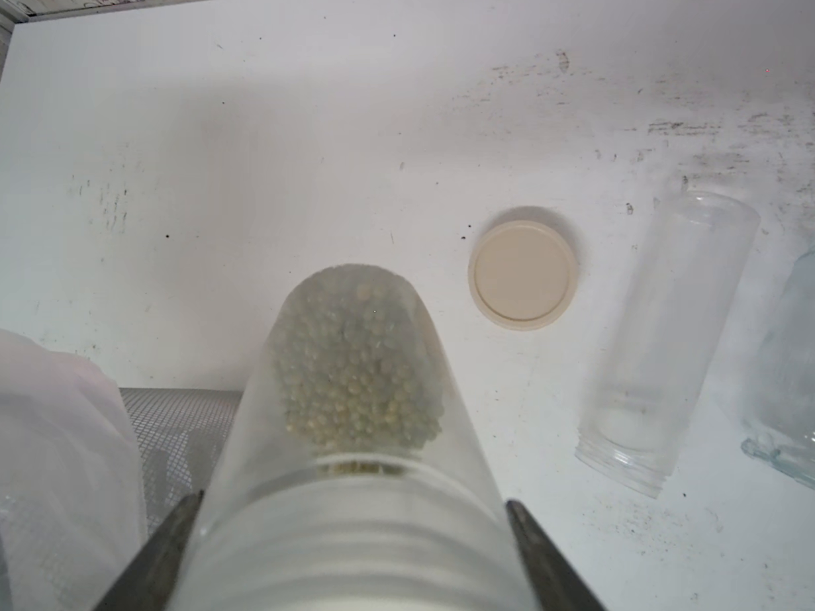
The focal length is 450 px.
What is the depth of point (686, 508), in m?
0.296
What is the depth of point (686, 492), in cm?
29.8
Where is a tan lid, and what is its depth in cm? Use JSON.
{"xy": [523, 269], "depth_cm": 35.2}
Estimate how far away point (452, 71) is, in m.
0.411
